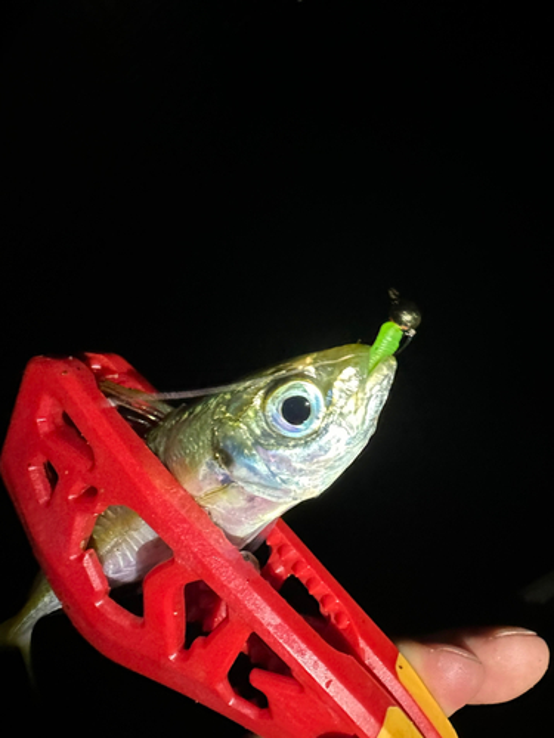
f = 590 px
[request] How wide is the green soft plastic lure from the gripper's point of view?
[reply] 0.7 centimeters.
[request] Tell me the distance between the camera and the green soft plastic lure.
[reply] 12.5 centimeters.
